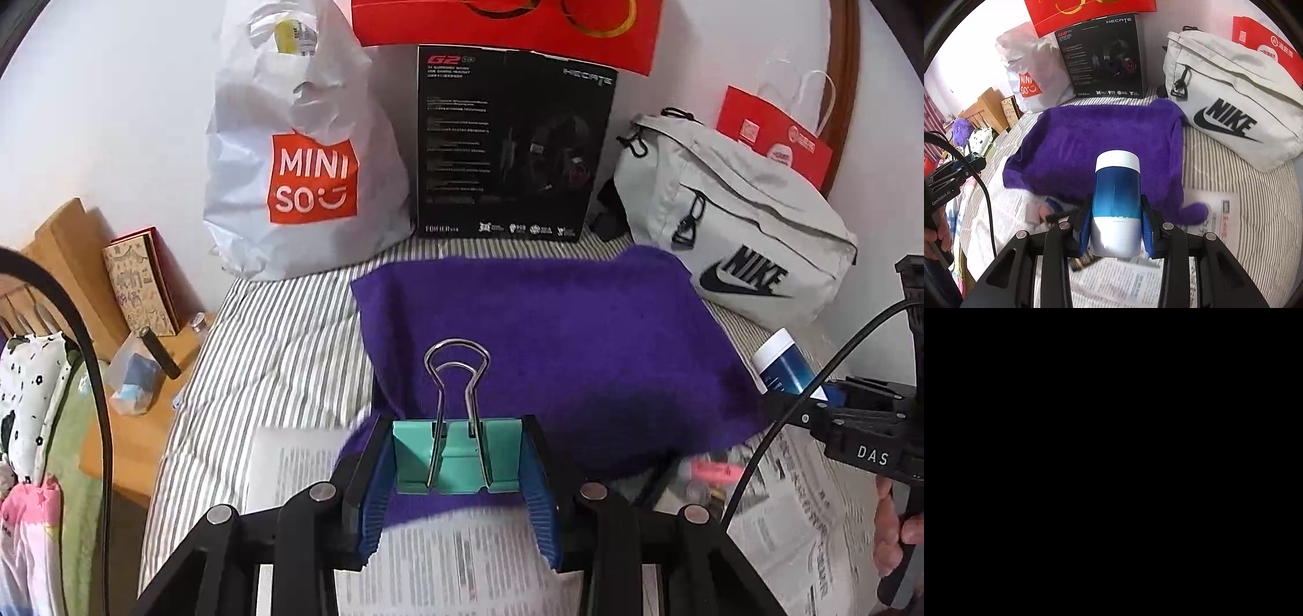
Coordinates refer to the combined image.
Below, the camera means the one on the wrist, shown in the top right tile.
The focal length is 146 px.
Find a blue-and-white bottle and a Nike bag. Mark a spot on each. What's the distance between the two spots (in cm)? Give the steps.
Blue-and-white bottle: pixel (1117, 201), depth ≈ 8.8 cm
Nike bag: pixel (1230, 99), depth ≈ 17.1 cm
Difference in the image plane ≈ 22.6 cm
Depth difference = 17.1 - 8.8 = 8.3 cm
Total distance = √(difference in the image plane² + depth difference²) = √(22.6² + 8.3²) = 24.1 cm
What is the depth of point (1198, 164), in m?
0.23
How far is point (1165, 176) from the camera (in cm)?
22.1
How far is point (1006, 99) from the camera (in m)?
0.62
